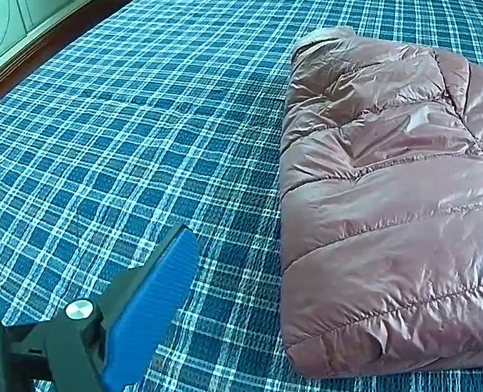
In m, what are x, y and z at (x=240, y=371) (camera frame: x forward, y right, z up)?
(0.268, -0.007, -0.130)

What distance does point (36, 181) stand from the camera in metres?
0.42

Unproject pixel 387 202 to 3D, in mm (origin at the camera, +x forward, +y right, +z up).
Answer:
(250, 98, -6)

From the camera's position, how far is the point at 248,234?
0.35 m

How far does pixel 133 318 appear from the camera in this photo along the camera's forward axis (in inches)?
3.57

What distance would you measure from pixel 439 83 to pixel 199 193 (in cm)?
25.0

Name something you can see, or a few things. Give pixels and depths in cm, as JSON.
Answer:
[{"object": "shiny pink puffer jacket", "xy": [407, 197], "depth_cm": 24.7}, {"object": "blue plaid bed", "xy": [93, 159], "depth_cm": 42.9}]

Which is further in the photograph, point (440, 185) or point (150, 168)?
point (150, 168)

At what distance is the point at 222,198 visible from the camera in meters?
0.38

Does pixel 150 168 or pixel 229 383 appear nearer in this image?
pixel 229 383

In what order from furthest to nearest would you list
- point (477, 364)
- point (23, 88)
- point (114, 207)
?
point (23, 88) → point (114, 207) → point (477, 364)

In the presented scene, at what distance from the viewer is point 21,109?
522 mm

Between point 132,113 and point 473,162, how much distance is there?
0.39 metres

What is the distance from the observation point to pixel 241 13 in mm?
647

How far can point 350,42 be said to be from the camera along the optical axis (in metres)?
0.35

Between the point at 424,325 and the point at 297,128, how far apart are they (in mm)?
207

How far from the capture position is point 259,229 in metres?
0.35
